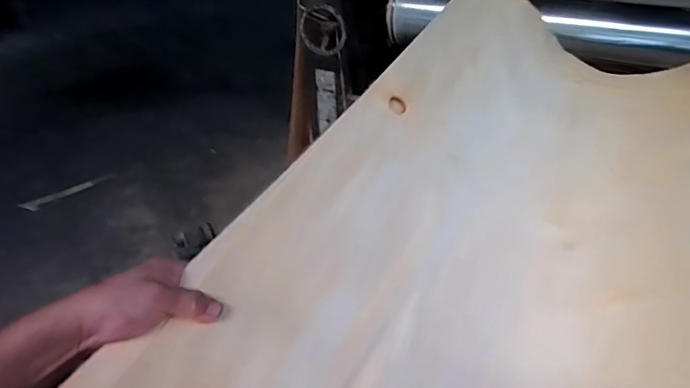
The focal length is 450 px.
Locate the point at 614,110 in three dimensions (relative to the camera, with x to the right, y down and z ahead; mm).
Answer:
(603, -186, 926)

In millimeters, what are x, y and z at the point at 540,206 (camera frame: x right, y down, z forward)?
(332, 22, 727)

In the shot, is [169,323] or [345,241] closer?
[169,323]

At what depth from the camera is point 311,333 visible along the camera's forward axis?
44.3 cm

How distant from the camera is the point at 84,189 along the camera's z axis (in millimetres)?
2509

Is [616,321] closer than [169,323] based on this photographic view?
No

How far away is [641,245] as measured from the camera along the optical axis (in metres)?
0.645

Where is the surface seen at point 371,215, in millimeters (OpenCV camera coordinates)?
(35, 26, 559)

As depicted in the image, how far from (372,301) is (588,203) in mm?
466

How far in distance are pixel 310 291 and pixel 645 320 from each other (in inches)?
17.22

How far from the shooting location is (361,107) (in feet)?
2.120

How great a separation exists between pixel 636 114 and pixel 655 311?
1.697 ft

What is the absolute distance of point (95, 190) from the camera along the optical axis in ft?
8.280

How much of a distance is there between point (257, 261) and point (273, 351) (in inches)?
3.54

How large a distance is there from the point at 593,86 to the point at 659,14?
49.1cm

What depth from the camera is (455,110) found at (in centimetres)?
76.5

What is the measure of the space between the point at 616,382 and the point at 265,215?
1.485 ft

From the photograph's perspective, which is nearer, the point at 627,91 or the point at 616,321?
the point at 616,321

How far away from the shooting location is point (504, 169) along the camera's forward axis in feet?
2.466

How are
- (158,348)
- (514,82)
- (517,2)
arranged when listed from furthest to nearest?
(517,2) > (514,82) > (158,348)

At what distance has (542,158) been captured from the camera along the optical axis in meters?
0.790

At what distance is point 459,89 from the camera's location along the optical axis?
2.591 ft

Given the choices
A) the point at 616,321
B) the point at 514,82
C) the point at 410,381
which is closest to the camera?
the point at 410,381
